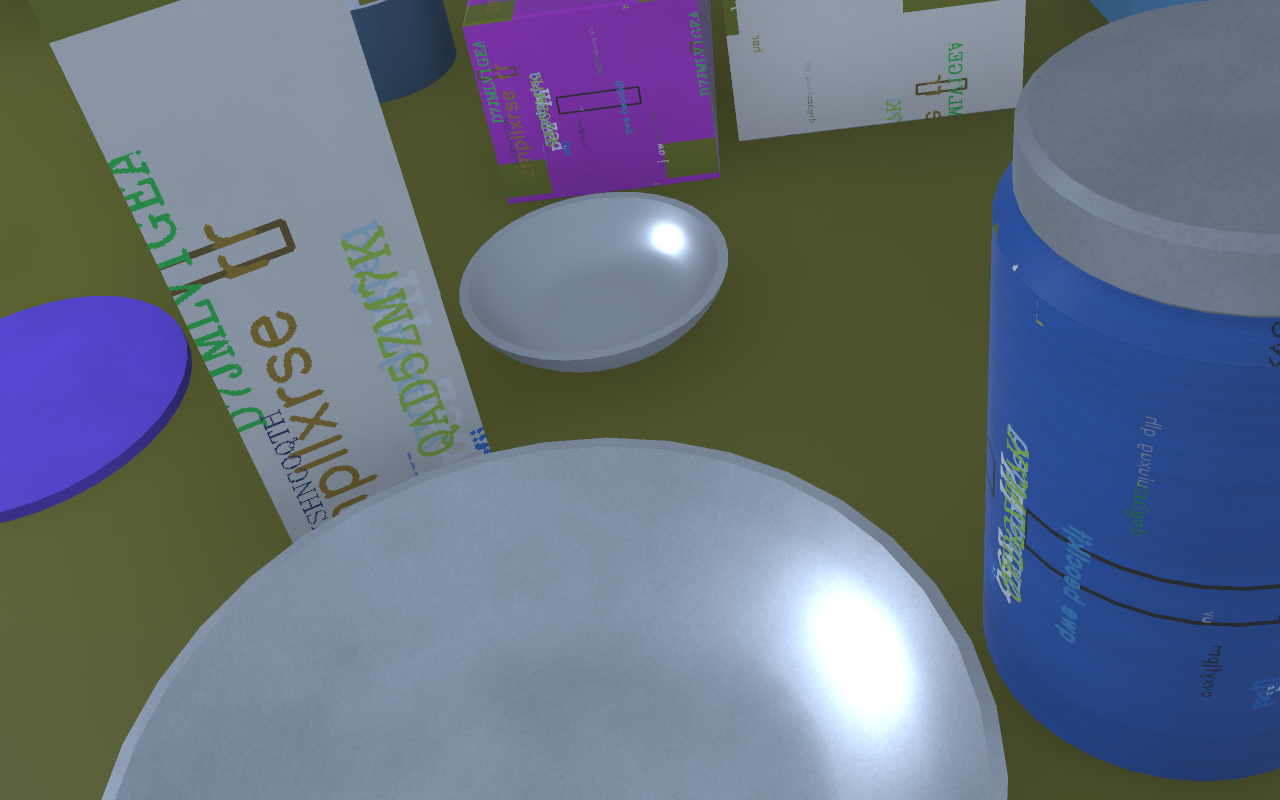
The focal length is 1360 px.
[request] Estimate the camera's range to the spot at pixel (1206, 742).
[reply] Around 0.261 m.
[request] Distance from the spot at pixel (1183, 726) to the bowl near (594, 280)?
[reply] I'd say 0.227 m.
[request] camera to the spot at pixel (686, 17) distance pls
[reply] The depth is 0.424 m.
